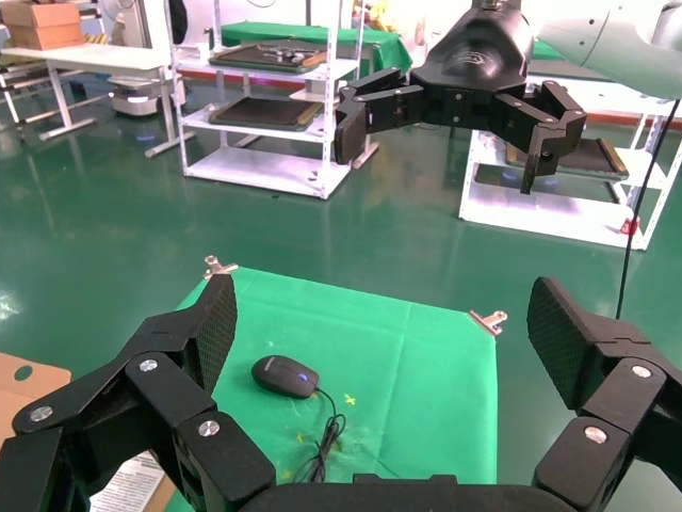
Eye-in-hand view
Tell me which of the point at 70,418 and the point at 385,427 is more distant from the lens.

The point at 385,427

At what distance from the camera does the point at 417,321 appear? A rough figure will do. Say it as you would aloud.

Eighty-four centimetres

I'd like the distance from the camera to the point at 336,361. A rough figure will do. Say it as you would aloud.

Seventy-five centimetres

